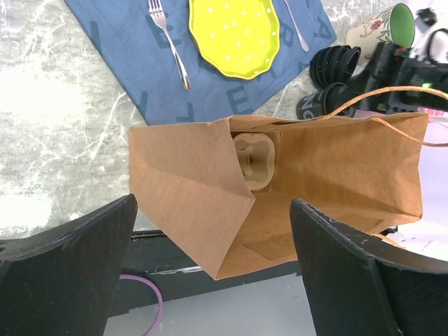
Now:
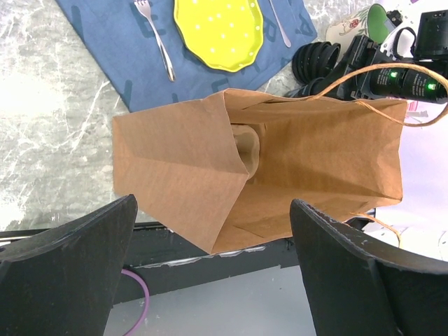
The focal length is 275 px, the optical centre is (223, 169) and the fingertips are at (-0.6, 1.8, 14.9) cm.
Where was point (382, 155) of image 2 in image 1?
[400, 170]
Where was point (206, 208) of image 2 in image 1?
[213, 229]
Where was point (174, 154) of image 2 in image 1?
[185, 170]
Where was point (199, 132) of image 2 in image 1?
[207, 153]
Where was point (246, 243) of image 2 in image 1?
[252, 267]
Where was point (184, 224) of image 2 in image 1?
[192, 244]
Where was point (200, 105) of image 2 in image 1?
[207, 128]
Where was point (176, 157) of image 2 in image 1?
[187, 173]
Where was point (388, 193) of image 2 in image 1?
[407, 209]
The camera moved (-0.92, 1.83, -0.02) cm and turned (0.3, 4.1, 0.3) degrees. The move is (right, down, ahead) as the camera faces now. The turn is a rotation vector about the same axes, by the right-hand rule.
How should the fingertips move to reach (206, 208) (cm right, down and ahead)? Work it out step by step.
Same point in image 1: (213, 229)
Lens distortion: small
Corrected for the turn = (213, 229) rotated by (-0.3, -4.1, -0.3) degrees = (194, 231)
Shift in y = 231 − 208 = 23 px
Pixels from centre = 231 − 169 = 62 px
Depth = (focal length × move down − pixels from centre × move ahead) ÷ shift = (275 × 1.83 − 62 × (-0.02)) ÷ 23 = (503.25 − (-1.24)) ÷ 23 = 504.49 ÷ 23 = 21.9 cm
Right of the camera = (x − centre x) × depth ÷ focal length = (206 − 223) × 21.9 ÷ 275 = -1.4 cm
Down from the camera = (y − centre y) × depth ÷ focal length = (208 − 169) × 21.9 ÷ 275 = 3.1 cm
Offset = (right, down, depth) − fingertips = (-1.4, 3.1, 21.9) − (-0.6, 1.8, 14.9) = (-0.8, 1.3, 7.0) cm
Is that point where the fingertips would close? no
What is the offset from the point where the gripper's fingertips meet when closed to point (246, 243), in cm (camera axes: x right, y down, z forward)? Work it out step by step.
Same point in image 1: (252, 267)
Lens distortion: small
Corrected for the turn = (252, 267) rotated by (-0.3, -4.1, -0.3) degrees = (233, 268)
Shift in y = 268 − 243 = 25 px
Pixels from centre = 268 − 169 = 99 px
Depth = (focal length × move down − pixels from centre × move ahead) ÷ shift = (275 × 1.83 − 99 × (-0.02)) ÷ 25 = (503.25 − (-1.98)) ÷ 25 = 505.23 ÷ 25 = 20.2 cm
Right of the camera = (x − centre x) × depth ÷ focal length = (246 − 223) × 20.2 ÷ 275 = 1.7 cm
Down from the camera = (y − centre y) × depth ÷ focal length = (243 − 169) × 20.2 ÷ 275 = 5.4 cm
Offset = (right, down, depth) − fingertips = (1.7, 5.4, 20.2) − (-0.6, 1.8, 14.9) = (2.3, 3.6, 5.3) cm
Is that point where the fingertips would close? no
